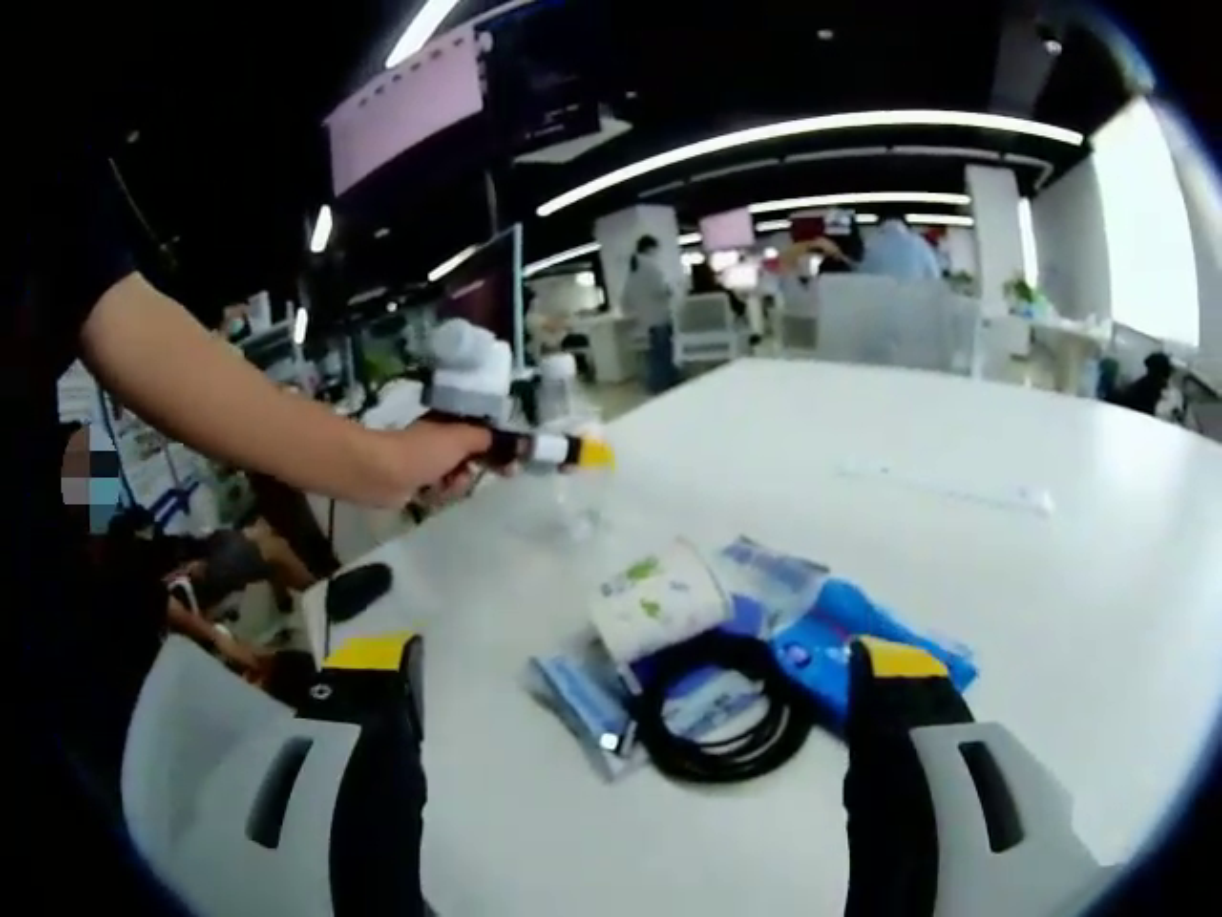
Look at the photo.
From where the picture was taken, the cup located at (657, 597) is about 240 mm away.
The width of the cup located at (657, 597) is 81 mm.
